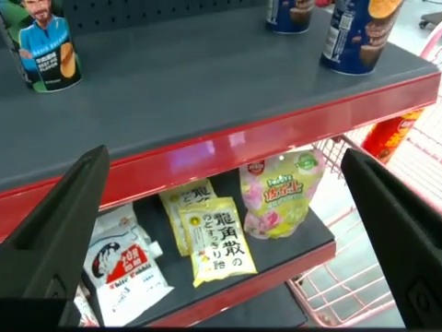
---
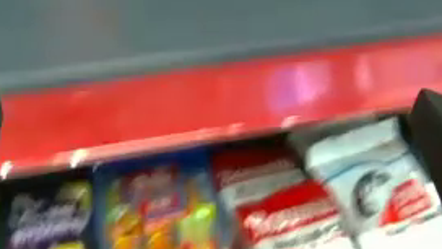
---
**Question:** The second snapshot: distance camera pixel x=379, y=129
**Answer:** 0.760 metres

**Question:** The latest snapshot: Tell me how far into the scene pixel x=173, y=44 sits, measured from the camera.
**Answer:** 0.292 metres

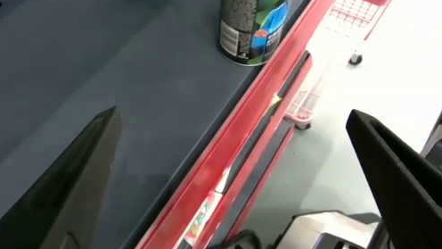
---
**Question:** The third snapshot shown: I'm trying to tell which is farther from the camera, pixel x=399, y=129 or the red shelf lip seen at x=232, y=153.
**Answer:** pixel x=399, y=129

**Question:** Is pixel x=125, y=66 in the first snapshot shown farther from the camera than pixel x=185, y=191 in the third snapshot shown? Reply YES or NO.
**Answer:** YES

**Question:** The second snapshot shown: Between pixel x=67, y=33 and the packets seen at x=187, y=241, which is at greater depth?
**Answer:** the packets seen at x=187, y=241

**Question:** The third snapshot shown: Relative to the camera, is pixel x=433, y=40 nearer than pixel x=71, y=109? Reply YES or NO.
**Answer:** NO

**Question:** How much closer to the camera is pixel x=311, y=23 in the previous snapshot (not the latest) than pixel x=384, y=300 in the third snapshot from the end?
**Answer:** 0.787 metres

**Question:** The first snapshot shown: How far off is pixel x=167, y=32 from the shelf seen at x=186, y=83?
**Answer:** 0.163 metres

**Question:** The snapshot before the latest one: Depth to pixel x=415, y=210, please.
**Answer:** 0.695 metres

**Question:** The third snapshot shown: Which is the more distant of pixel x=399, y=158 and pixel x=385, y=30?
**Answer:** pixel x=385, y=30

